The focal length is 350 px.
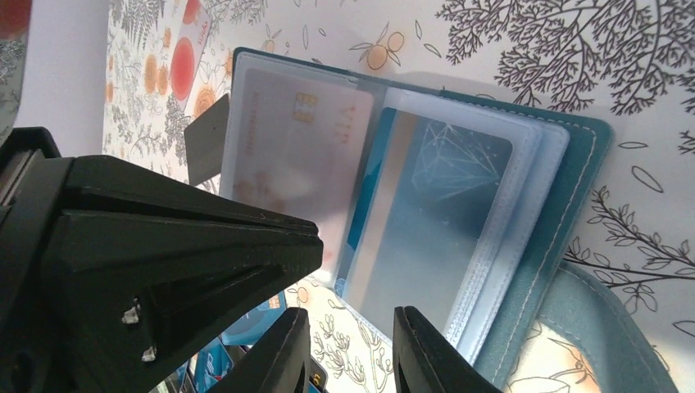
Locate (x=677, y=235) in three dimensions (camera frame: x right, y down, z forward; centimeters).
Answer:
(8.4, 0.9, 8.9)

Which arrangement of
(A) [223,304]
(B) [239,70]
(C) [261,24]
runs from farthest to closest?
1. (C) [261,24]
2. (B) [239,70]
3. (A) [223,304]

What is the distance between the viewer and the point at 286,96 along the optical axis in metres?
0.145

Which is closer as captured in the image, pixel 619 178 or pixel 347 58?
pixel 619 178

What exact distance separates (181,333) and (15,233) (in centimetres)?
5.6

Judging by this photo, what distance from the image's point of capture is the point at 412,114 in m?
0.130

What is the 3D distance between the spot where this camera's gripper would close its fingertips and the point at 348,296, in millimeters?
62

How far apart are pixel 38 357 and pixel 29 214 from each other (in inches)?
1.41

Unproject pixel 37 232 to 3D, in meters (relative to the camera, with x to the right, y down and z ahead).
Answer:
(-0.075, 0.008, 0.083)

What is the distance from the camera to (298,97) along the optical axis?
5.68 inches

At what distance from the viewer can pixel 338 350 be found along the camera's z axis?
0.589 ft

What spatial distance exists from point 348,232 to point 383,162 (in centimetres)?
3.7

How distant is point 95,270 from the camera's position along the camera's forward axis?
82mm

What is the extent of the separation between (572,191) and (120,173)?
0.133 m

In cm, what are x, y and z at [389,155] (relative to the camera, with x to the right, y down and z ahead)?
(1.6, -1.7, 13.7)

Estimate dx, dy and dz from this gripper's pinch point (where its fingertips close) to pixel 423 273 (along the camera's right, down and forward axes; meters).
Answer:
(0.025, -0.007, 0.032)

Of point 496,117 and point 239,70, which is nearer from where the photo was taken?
point 496,117

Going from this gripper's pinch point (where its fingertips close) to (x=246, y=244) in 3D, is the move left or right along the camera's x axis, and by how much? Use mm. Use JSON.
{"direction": "left", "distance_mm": 34}

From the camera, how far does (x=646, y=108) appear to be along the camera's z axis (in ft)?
0.303

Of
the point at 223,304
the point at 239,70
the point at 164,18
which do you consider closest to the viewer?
the point at 223,304

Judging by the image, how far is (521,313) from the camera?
0.106m

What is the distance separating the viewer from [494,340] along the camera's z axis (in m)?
0.111

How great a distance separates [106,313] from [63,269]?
0.054 ft

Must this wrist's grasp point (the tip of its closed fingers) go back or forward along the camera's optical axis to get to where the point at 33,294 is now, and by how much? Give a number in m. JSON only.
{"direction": "back", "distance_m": 0.019}

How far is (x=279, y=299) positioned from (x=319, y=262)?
9.3cm

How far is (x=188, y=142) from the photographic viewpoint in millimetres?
304

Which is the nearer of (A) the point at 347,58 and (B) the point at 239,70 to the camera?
(B) the point at 239,70
